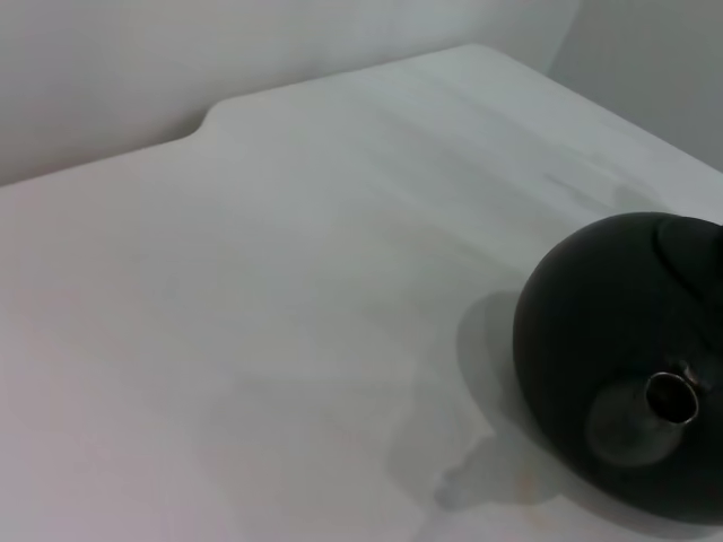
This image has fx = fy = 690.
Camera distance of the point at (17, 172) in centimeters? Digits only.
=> 35.5
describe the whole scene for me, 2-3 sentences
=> A white surface with a notched back edge fills most of the view, with pale walls behind it. A round black teapot sits at the right, partly cut off by the frame, with its spout facing the camera. It casts a soft shadow on the surface, and the rest of the surface is clear.
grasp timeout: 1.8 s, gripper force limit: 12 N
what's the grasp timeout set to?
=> The grasp timeout is 1.8 s.
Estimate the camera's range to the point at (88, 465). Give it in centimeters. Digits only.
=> 22.2
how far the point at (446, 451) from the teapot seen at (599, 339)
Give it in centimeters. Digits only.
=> 7.3
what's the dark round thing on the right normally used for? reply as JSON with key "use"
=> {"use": "brewing and pouring tea"}
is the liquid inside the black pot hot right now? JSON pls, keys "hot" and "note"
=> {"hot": null, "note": "can't tell from a photo, neither the temperature nor whether there's any liquid inside is visible"}
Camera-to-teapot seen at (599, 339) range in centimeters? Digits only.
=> 23.3
